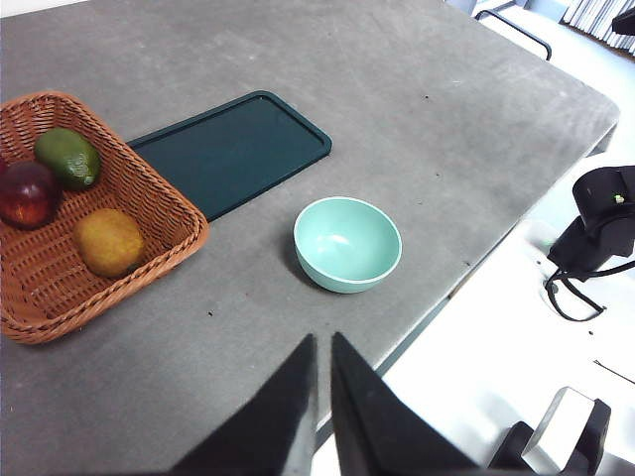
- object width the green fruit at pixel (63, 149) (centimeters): 4.8
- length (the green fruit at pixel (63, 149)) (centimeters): 7.3
